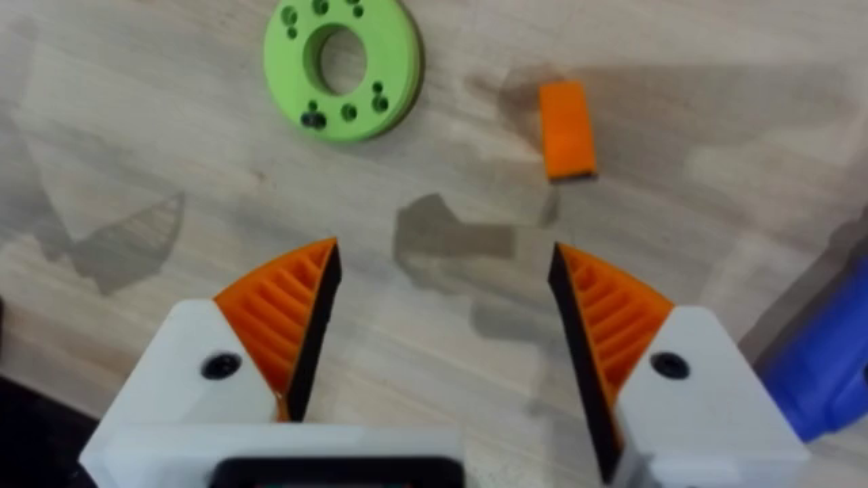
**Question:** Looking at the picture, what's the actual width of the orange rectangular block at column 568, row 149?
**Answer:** 2 cm

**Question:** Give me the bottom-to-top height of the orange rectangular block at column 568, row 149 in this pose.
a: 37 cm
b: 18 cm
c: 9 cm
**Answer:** c

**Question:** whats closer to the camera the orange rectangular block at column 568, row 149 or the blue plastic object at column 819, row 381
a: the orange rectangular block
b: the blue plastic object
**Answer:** a

